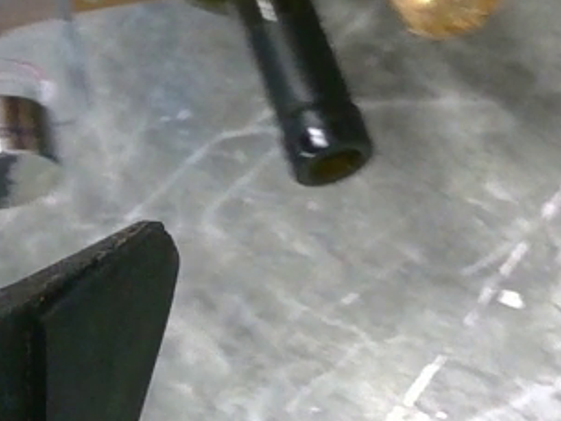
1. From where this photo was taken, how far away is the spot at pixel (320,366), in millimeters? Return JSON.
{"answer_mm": 356}
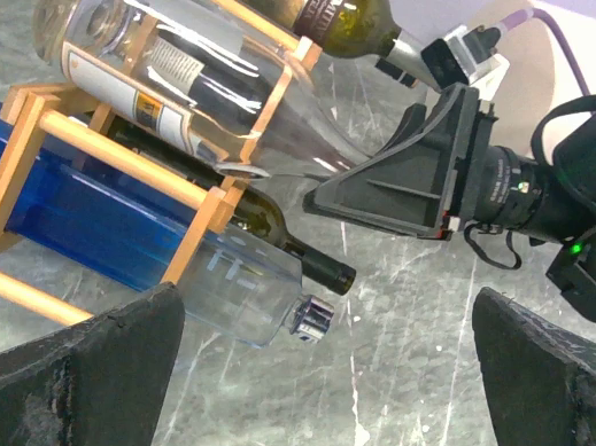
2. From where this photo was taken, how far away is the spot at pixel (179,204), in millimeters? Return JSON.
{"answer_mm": 334}
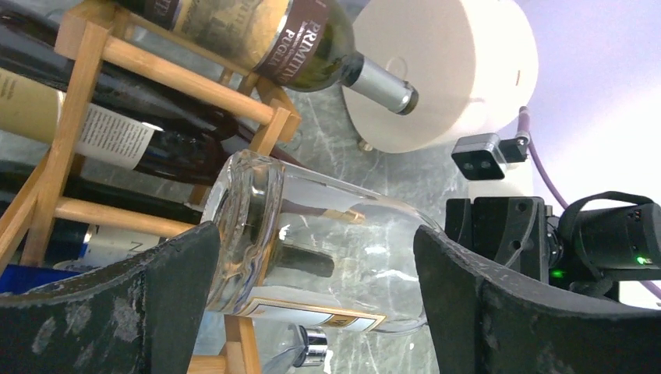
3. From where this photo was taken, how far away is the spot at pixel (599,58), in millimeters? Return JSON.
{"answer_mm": 701}
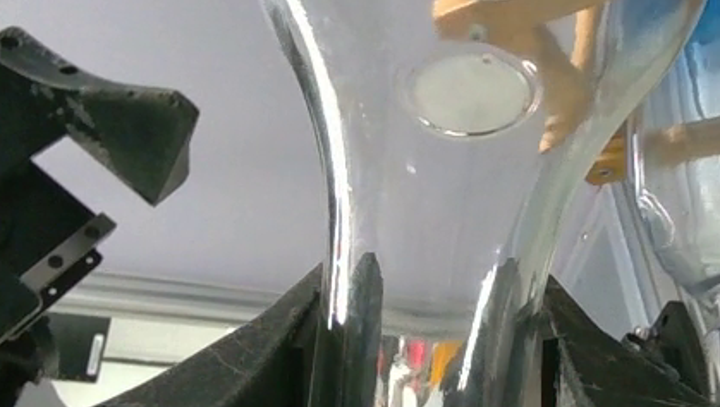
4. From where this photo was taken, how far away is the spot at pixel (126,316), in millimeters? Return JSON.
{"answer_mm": 808}
